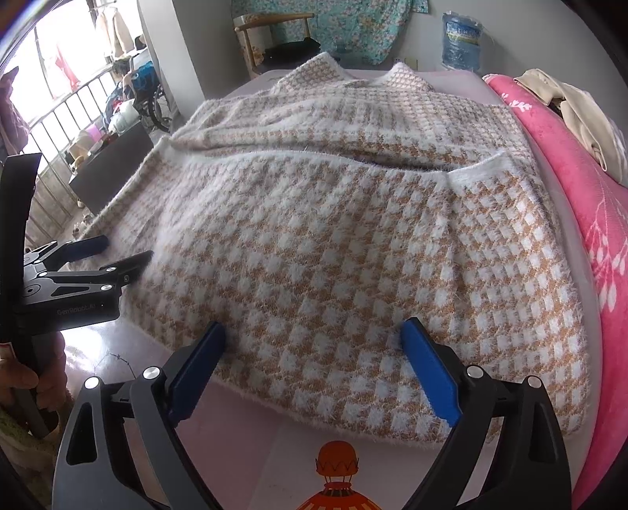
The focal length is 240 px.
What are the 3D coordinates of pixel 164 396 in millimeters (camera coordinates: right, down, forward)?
(-49, 46, 61)

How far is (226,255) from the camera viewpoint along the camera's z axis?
126 millimetres

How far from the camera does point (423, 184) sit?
14.8 centimetres

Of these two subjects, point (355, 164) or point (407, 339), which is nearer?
point (407, 339)

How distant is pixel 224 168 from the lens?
183mm

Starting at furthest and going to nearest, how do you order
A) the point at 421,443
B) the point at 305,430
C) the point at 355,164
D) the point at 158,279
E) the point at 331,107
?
the point at 331,107 > the point at 355,164 > the point at 158,279 > the point at 305,430 > the point at 421,443

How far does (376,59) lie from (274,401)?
181.3cm

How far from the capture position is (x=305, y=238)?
125 mm

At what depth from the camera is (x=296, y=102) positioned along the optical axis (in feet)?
0.802

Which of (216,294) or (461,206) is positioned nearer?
(216,294)

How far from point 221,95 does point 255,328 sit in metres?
1.722

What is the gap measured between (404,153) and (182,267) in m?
0.168

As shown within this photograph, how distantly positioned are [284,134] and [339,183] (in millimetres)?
74

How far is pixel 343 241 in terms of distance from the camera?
128mm

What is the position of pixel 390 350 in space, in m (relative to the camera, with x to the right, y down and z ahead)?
(0.037, 0.042, 0.103)

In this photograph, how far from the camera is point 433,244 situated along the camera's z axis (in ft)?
0.416

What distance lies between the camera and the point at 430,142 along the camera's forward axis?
15.2 cm

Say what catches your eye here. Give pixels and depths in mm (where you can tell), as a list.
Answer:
- pink blanket (589,196)
- blue water bottle (461,39)
- beige garment (569,106)
- wooden chair (278,20)
- sweater (334,243): 126 mm
